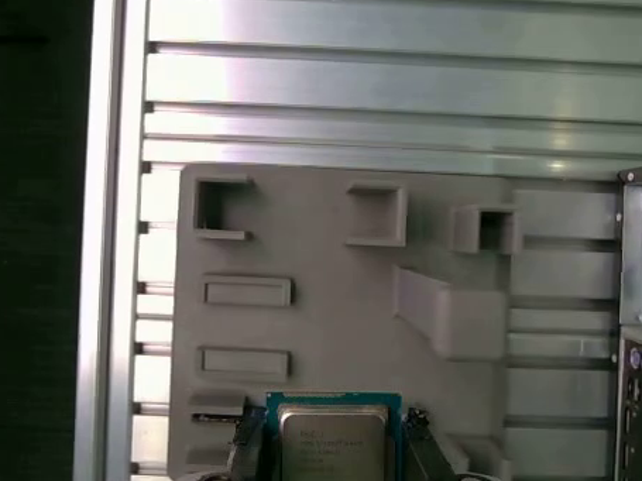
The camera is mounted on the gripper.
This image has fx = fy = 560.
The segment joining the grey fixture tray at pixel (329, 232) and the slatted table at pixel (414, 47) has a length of 135 millimeters.
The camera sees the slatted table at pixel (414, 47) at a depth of 368 millimeters.
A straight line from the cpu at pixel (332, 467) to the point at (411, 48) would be 293 millimeters long.
